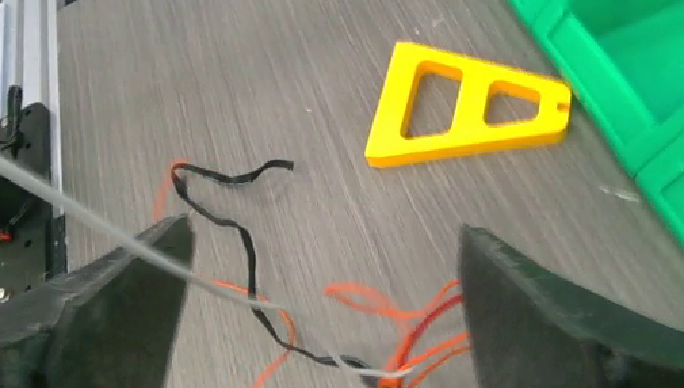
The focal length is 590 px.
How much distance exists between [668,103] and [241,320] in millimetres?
300

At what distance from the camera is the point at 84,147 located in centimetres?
50.1

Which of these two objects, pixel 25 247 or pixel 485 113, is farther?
pixel 25 247

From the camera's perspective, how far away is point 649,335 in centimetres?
8.1

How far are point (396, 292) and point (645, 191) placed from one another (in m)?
0.151

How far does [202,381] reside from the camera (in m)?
0.373

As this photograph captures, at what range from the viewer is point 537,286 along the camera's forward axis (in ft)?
0.335

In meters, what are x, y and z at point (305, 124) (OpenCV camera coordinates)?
(-0.028, -0.053, 0.439)

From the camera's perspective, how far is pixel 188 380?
376 millimetres

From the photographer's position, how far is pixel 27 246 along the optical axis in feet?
1.498

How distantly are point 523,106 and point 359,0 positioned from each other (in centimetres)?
17.3

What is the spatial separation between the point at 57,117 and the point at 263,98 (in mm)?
209

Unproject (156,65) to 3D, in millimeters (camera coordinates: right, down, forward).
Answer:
(-167, -115, 519)

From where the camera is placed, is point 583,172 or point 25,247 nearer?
point 583,172

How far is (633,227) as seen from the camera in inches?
13.20

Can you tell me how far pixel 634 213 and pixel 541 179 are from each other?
0.056 m

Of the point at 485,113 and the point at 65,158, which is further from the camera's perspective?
the point at 65,158

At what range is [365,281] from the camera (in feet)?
1.212

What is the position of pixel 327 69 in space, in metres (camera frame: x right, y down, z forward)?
(-0.012, -0.098, 0.456)

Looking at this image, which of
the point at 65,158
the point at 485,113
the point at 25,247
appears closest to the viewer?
the point at 485,113

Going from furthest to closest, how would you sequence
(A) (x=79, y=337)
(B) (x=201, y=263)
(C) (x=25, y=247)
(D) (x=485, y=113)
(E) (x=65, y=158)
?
(E) (x=65, y=158), (C) (x=25, y=247), (B) (x=201, y=263), (D) (x=485, y=113), (A) (x=79, y=337)

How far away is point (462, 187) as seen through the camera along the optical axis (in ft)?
1.238

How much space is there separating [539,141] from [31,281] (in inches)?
14.85
